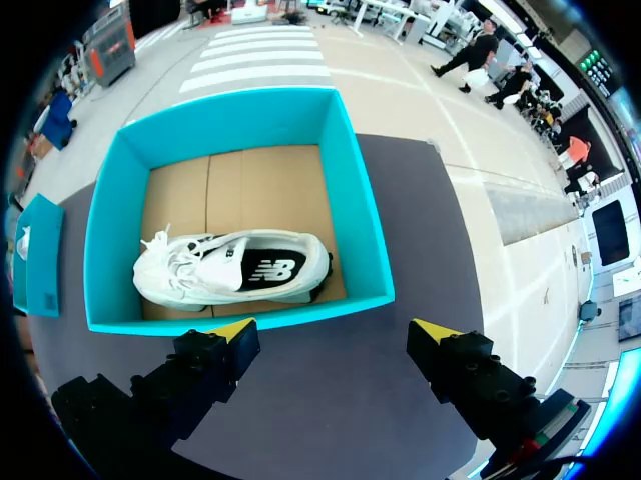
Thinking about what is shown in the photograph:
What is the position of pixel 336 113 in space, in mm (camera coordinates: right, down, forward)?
(2, -189, 258)

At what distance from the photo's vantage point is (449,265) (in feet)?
1.263

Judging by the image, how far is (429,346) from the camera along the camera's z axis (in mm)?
81

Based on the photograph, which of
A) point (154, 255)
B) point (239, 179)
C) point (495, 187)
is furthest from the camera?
point (495, 187)

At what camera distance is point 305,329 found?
0.298m

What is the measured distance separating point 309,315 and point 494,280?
1.855 metres

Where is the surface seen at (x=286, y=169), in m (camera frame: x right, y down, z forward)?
(-0.083, -0.135, 0.347)

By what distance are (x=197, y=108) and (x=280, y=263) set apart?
0.859ft

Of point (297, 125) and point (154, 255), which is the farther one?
point (297, 125)

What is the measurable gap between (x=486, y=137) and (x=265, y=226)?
2988 millimetres

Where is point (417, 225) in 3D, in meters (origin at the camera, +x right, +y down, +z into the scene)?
(0.162, -0.040, 0.389)

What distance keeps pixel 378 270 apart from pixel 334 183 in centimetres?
16.6

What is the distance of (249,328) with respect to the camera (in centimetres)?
9.6

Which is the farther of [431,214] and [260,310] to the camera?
[431,214]

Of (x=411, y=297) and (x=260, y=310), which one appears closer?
(x=260, y=310)

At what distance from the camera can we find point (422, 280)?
1.184 ft

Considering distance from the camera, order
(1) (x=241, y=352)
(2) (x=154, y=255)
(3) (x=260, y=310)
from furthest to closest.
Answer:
(3) (x=260, y=310) → (2) (x=154, y=255) → (1) (x=241, y=352)

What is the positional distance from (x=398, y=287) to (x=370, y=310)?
0.065 meters

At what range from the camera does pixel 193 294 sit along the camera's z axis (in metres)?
0.196

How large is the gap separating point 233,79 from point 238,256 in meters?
0.568

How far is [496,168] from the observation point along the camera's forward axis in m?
1.818

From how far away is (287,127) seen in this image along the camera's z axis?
308 mm

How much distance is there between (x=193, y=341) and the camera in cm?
6.6
